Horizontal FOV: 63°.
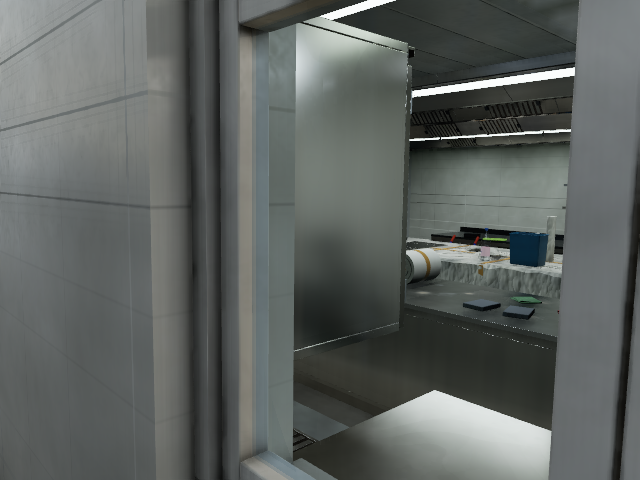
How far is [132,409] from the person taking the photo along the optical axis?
782 millimetres

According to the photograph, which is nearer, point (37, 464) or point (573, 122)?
point (573, 122)

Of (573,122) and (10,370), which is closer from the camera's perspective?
(573,122)

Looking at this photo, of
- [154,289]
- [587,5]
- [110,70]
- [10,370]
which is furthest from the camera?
[10,370]

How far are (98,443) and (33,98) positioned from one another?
26.58 inches

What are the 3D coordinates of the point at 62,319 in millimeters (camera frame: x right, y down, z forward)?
(-491, 152, 1001)

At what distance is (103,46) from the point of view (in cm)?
77.3

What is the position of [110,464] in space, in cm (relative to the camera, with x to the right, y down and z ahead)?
(-34.5, 36.9, 86.3)

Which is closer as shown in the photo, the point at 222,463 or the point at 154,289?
the point at 154,289

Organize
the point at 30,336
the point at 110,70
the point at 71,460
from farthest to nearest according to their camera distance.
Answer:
the point at 30,336, the point at 71,460, the point at 110,70

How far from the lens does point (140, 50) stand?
686 millimetres

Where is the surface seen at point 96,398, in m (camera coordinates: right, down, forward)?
(-0.380, 0.269, 0.892)

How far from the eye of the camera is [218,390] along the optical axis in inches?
29.37

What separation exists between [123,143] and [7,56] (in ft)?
2.149

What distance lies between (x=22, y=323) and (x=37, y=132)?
467 millimetres

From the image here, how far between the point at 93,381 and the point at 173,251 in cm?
34.0

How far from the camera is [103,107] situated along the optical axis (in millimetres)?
788

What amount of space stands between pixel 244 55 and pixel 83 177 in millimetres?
379

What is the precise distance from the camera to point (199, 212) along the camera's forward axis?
719mm

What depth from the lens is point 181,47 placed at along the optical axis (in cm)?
70.4

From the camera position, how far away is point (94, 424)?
907 mm

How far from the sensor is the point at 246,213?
695mm

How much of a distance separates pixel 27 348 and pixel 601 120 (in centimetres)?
125.4
